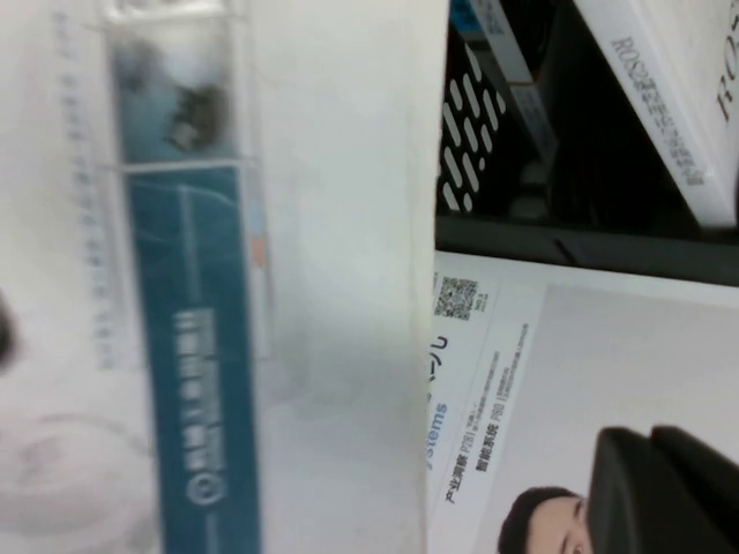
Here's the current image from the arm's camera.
The spot at pixel (x=658, y=447) has a depth from the camera of 10.6 cm.
How much farther the spot at pixel (x=561, y=262) is than the spot at pixel (x=669, y=232) from the camera: 6.2 cm.
The spot at pixel (x=718, y=481) has a depth from the camera of 9.5 cm.
The distance from the camera to the spot at pixel (x=724, y=477) is 9.6 cm.
The distance between the lens and the spot at pixel (x=492, y=221) is 31.7 cm.
The camera sees the spot at pixel (x=607, y=25) at a depth of 19.5 cm.
